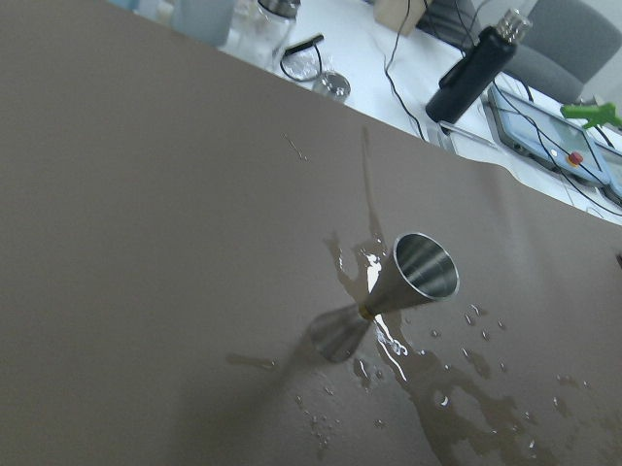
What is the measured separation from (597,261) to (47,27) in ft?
2.31

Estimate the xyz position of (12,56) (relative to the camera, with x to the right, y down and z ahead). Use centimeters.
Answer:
(-25.3, -15.2, 38.0)

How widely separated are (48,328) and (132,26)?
0.35 meters

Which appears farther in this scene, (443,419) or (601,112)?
(601,112)

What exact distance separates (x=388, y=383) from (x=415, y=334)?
6.1 centimetres

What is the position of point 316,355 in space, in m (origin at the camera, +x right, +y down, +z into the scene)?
(0.004, 0.090, 0.337)

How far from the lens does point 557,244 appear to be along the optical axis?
59.4 centimetres

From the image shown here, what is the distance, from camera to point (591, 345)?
0.50 metres

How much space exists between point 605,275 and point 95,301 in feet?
2.03

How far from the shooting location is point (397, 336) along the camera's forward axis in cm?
38.2

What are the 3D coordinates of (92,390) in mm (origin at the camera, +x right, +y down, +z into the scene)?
(-125, 89, 259)

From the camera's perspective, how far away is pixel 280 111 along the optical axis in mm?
502

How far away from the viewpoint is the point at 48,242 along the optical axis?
299 mm

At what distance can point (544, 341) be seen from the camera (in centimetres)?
46.4

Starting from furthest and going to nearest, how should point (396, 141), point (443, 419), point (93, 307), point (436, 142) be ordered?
point (436, 142) > point (396, 141) > point (443, 419) > point (93, 307)

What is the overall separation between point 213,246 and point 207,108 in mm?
168

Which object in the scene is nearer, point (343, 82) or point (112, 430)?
point (112, 430)

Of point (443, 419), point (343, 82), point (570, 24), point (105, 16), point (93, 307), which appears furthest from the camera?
point (570, 24)

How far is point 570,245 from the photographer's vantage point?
610mm

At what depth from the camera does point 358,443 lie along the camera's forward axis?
0.31 m

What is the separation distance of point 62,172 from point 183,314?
14.2cm

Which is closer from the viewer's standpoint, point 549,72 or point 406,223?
point 406,223

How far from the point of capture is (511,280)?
1.650 feet
